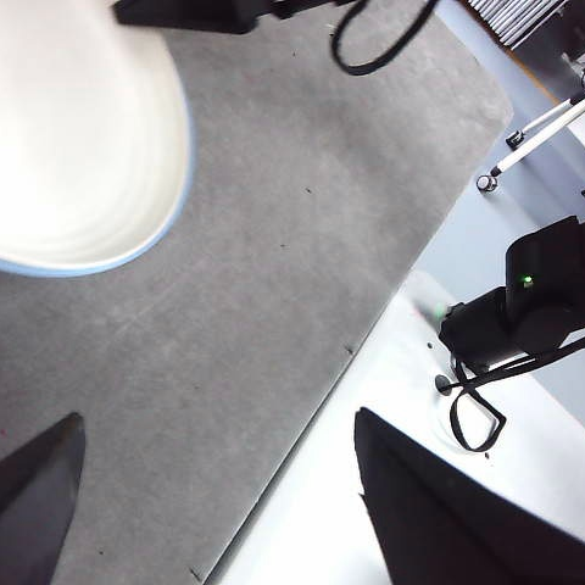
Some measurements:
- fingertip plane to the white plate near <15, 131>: 19.6 cm.
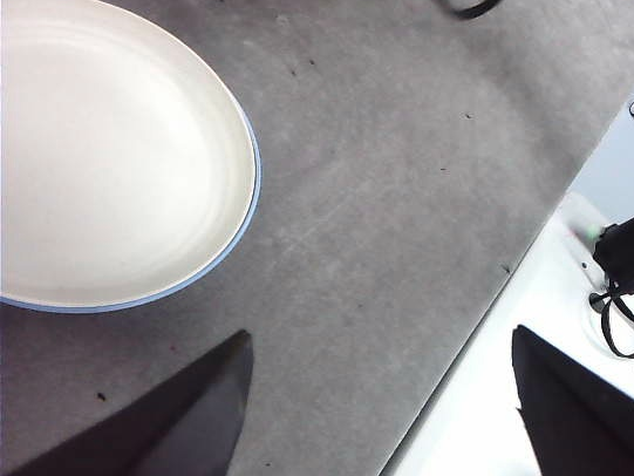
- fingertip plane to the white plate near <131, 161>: 22.5 cm.
